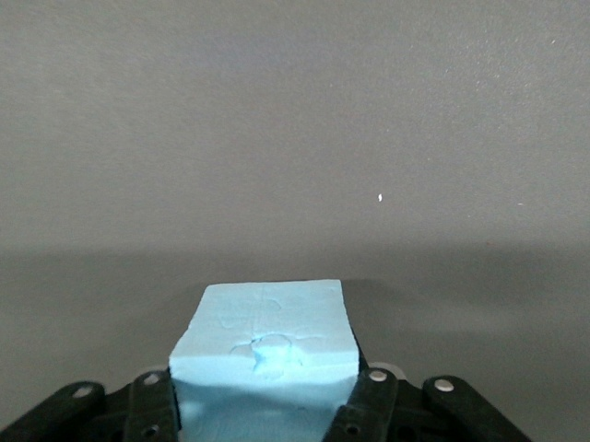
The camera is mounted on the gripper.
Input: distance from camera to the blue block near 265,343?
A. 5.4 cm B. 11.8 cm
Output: B
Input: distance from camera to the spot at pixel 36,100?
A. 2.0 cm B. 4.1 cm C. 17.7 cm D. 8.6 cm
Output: C
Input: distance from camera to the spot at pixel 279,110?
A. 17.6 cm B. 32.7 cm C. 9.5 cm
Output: A
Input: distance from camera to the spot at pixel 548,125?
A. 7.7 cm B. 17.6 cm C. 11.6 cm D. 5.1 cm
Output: B
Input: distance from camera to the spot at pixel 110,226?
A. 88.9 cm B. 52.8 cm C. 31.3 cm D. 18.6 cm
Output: D
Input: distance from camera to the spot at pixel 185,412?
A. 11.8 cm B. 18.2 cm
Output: A
